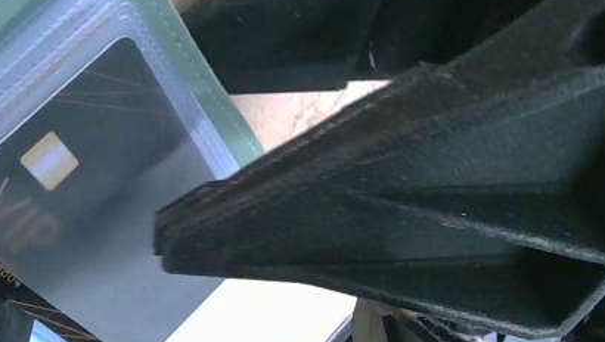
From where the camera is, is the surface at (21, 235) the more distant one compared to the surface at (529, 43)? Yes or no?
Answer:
yes
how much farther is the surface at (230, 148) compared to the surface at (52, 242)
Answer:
Close to 0.036 m.
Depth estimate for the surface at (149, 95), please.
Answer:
Estimated at 0.134 m.
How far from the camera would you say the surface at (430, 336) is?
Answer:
0.110 m from the camera.
